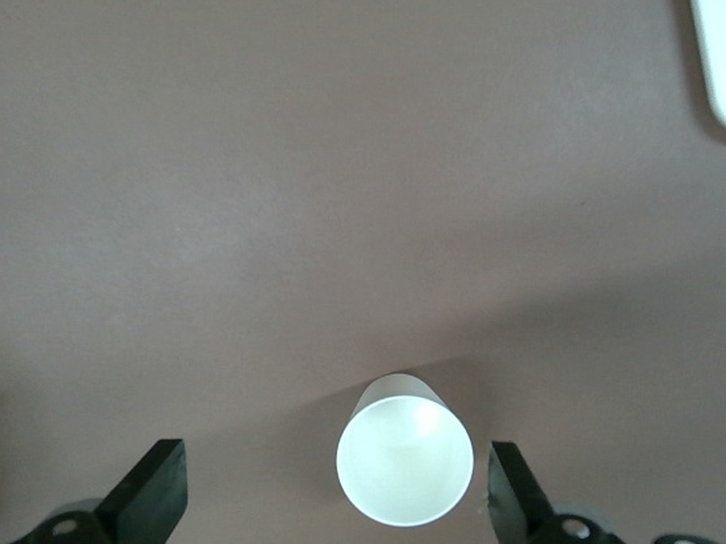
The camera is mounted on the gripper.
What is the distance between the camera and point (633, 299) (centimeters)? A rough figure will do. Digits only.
36
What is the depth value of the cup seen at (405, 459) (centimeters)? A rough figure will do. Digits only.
36
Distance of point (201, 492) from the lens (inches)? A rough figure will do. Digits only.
15
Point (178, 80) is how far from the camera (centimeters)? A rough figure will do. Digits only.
36
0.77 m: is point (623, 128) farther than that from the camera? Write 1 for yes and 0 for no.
0
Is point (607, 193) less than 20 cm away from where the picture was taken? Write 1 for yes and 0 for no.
0
